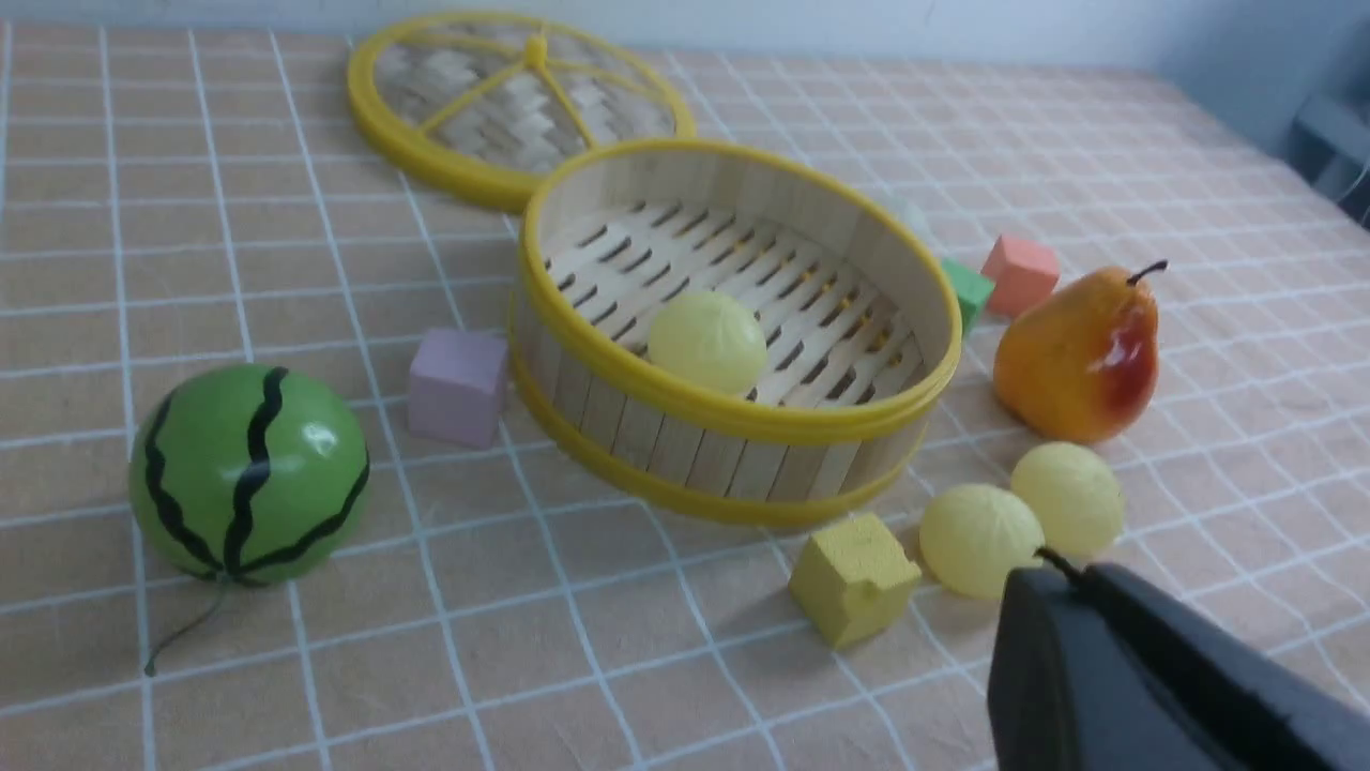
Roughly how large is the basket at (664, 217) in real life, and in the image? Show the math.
True span ≈ 19.8 cm
Edge pixels: (521, 252), (929, 415)
Span in the image = √((929 - 521)² + (415 - 252)²) = 439 px
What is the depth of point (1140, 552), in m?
0.49
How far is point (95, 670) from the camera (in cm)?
31.8
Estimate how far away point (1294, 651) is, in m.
0.46
